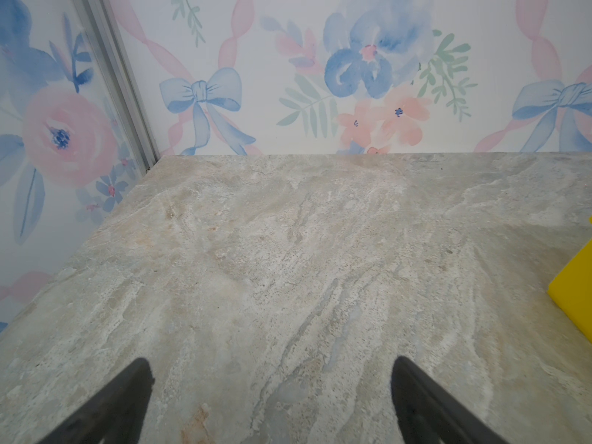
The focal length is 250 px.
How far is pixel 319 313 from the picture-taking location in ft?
0.705

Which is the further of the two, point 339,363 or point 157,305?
point 157,305

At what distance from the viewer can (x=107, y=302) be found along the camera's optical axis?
21.9 centimetres

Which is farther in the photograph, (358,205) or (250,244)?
(358,205)

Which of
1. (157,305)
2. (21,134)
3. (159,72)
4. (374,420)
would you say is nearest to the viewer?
(374,420)

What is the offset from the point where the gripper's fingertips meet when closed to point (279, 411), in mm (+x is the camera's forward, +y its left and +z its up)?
(68, 2, -64)

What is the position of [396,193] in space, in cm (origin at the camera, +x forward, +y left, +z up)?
(34.9, -13.2, 3.5)

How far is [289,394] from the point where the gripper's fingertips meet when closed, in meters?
0.095

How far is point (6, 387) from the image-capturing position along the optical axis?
0.163 meters

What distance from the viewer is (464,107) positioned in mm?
423

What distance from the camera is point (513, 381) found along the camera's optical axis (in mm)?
180

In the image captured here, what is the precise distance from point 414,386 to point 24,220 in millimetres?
381

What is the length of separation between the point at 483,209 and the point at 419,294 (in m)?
0.164

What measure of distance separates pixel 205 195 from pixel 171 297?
0.531 ft

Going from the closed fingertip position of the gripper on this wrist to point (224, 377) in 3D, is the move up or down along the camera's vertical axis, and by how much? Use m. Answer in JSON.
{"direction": "down", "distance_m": 0.053}

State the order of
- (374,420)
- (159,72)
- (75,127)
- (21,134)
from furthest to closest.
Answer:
(159,72), (75,127), (21,134), (374,420)

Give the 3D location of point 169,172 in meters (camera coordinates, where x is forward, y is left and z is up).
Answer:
(0.404, 0.216, 0.077)

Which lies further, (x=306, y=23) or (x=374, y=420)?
(x=306, y=23)

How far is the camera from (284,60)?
1.254 feet

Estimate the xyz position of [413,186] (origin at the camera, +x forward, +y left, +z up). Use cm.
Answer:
(36.4, -16.1, 4.6)

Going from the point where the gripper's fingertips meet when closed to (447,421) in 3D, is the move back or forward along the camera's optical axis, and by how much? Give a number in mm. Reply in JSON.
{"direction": "back", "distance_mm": 24}

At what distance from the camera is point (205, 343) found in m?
0.193

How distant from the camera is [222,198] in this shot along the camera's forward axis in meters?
0.344

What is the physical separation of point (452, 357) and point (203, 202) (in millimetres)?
308

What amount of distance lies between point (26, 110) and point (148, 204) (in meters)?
0.155

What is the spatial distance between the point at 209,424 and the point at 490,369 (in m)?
0.195

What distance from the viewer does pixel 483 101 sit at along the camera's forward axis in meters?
0.419
